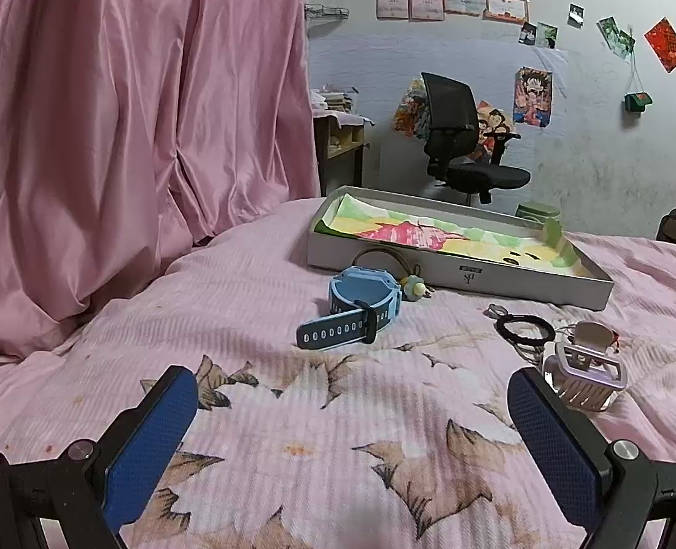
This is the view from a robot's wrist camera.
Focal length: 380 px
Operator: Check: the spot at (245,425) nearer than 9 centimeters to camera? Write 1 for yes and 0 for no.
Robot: 0
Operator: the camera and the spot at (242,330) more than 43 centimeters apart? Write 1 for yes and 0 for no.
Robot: 0
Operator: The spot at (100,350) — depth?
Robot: 21.7 centimeters
